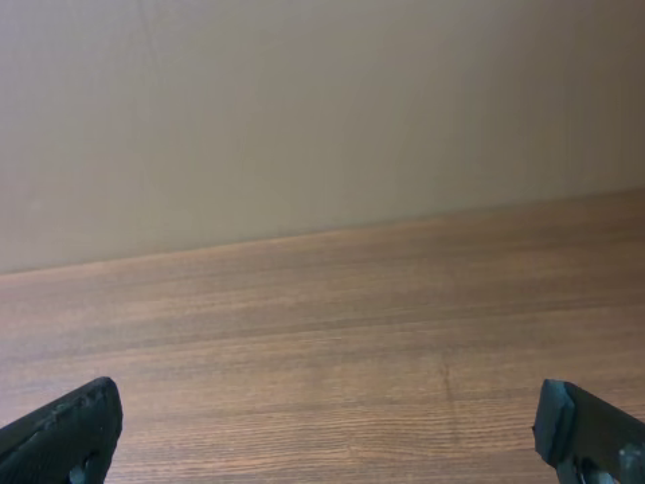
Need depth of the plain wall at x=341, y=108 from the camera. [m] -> Around 0.569 metres
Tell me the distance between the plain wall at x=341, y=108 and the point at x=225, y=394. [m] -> Around 0.378 metres
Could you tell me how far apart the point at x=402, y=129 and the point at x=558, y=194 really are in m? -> Around 0.246 metres
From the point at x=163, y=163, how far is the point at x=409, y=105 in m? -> Around 0.345 metres
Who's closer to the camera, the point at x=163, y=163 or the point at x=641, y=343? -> The point at x=641, y=343
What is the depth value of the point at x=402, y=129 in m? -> Around 0.578 metres
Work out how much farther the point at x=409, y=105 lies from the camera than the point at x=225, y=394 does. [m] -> Around 0.191 metres
